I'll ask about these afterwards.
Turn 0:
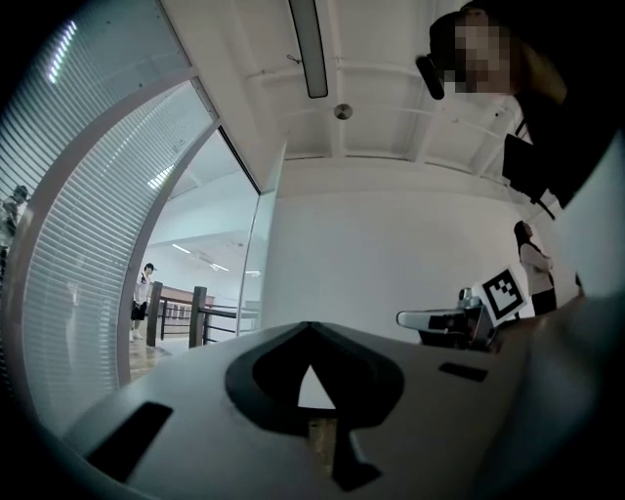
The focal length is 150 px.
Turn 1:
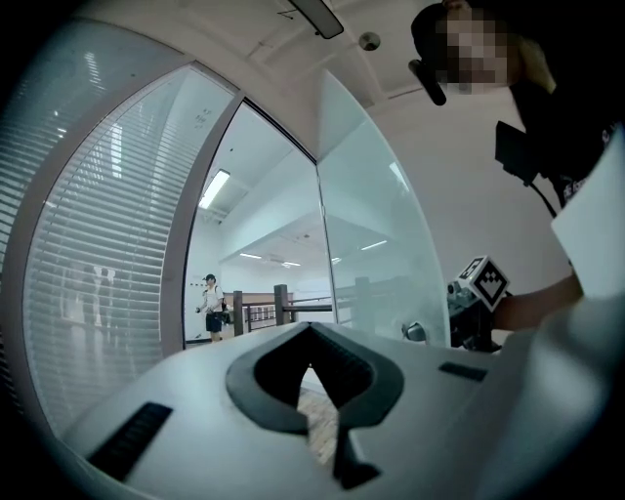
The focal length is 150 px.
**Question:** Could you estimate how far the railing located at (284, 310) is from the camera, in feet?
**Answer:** 6.2

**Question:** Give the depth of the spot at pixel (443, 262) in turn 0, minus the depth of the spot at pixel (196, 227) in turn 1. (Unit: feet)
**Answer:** -6.0

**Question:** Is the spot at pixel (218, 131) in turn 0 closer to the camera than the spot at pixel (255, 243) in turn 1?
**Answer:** yes

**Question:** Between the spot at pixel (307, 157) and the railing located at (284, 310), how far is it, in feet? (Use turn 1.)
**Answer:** 6.1

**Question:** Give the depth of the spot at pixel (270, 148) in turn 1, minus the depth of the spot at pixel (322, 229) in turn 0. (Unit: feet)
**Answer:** 2.3

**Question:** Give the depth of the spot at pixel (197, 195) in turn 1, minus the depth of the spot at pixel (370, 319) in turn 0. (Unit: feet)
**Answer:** -2.7

